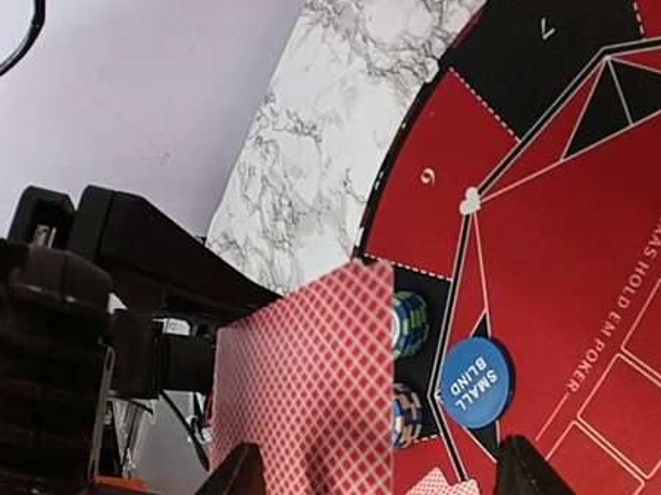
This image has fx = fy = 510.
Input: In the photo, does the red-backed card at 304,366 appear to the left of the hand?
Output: Yes
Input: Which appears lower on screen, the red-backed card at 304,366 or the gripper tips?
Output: The gripper tips
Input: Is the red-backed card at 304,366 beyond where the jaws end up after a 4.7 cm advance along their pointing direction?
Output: No
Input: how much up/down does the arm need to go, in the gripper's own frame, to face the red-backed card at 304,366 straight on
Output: Up 0.8 cm
